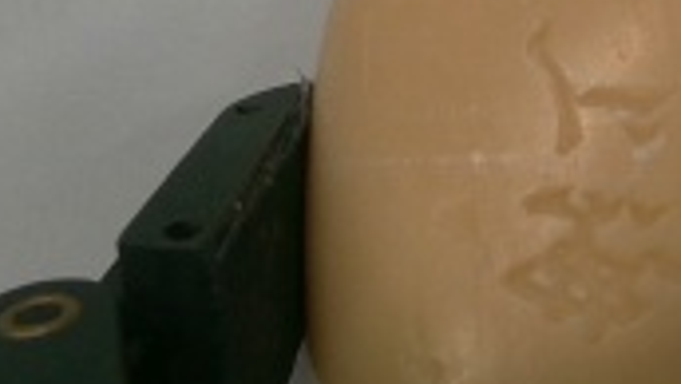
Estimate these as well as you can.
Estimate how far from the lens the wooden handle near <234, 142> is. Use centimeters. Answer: I'd need a view that shows the wooden handle, and this one doesn't.
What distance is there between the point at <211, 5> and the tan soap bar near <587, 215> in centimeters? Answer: 6.9 centimeters.
